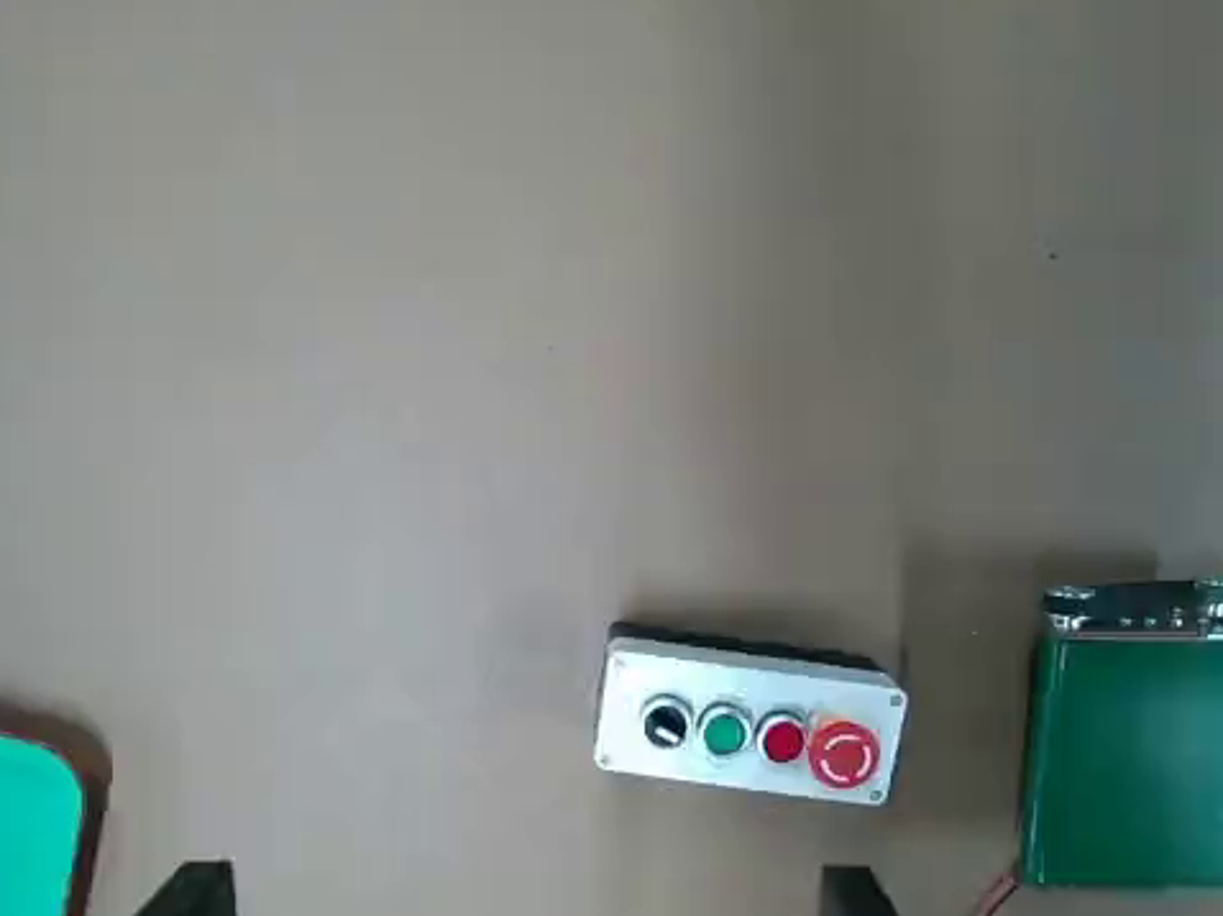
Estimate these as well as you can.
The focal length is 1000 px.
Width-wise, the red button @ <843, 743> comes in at 4cm.
